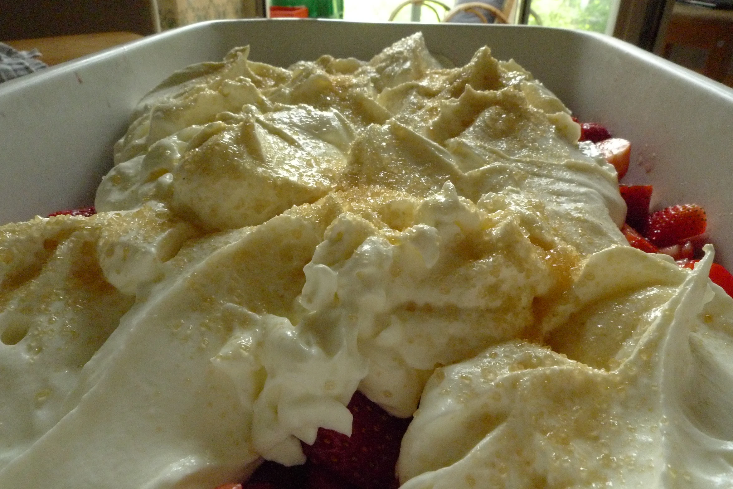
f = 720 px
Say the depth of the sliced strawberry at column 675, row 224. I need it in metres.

0.294 m

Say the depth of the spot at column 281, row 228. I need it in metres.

0.233 m

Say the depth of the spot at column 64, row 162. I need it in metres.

0.308 m

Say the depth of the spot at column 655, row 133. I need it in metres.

0.337 m

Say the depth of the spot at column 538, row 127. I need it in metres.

0.296 m

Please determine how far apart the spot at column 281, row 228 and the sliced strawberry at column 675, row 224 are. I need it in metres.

0.165 m

